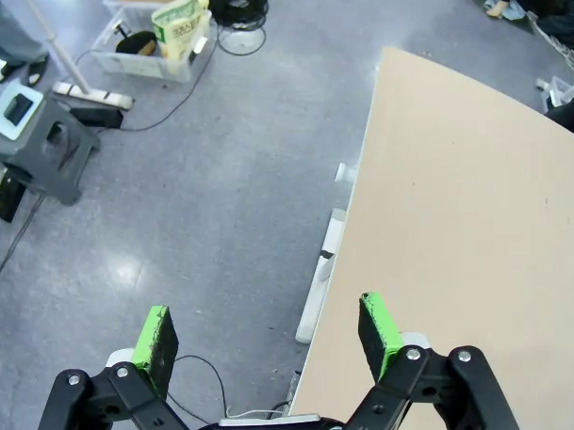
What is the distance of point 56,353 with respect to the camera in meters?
1.19

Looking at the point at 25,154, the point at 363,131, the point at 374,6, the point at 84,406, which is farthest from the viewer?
the point at 374,6

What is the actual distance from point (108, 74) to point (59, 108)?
521mm

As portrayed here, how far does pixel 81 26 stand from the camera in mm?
1813

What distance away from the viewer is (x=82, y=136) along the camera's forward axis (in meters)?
1.40

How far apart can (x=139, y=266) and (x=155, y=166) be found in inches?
18.13

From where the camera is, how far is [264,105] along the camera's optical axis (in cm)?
154.2

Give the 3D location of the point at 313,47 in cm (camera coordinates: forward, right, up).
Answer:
(165.0, 13.8, 88.7)

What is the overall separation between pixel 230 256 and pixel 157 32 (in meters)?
1.09

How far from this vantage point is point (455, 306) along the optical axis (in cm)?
37.0

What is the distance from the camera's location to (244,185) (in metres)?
1.43

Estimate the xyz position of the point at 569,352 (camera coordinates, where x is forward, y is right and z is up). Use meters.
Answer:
(0.353, 0.426, -0.201)

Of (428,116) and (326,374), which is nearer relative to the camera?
(326,374)

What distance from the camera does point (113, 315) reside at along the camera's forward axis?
1257 mm

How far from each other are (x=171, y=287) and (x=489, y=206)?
3.920ft

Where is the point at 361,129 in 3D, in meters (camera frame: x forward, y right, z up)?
(1.510, 0.342, 0.397)

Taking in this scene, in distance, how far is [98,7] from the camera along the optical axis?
1.87 meters

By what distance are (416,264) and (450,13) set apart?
217.3 centimetres

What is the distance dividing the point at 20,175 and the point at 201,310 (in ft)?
3.63

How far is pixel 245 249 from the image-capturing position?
1345 mm

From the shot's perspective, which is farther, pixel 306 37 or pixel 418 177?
pixel 306 37

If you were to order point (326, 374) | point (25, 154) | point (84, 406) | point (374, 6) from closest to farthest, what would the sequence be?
point (84, 406)
point (326, 374)
point (25, 154)
point (374, 6)

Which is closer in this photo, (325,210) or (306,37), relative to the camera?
(325,210)
